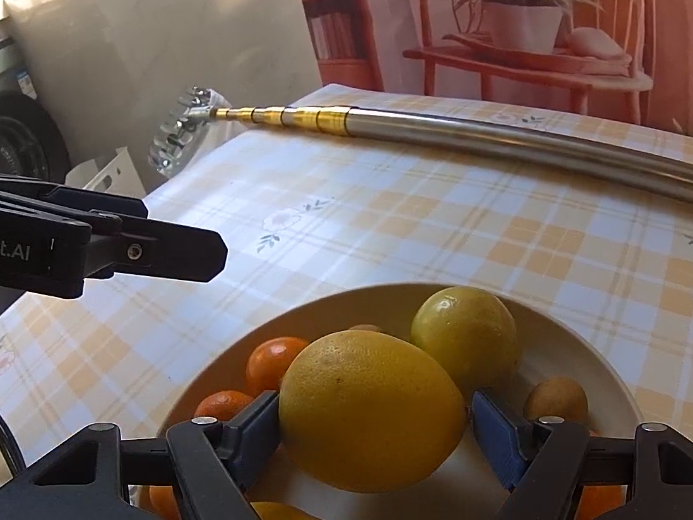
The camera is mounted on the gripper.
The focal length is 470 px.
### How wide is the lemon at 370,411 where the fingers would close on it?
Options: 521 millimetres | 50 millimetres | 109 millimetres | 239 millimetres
50 millimetres

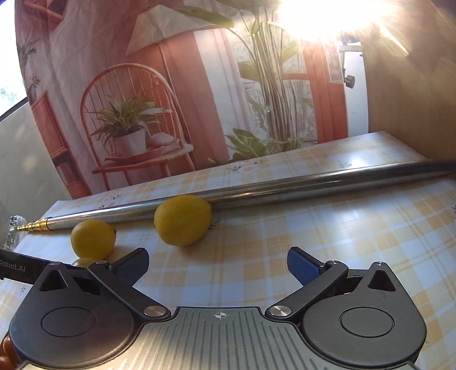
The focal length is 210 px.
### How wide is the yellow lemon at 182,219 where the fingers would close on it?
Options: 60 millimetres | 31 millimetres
60 millimetres

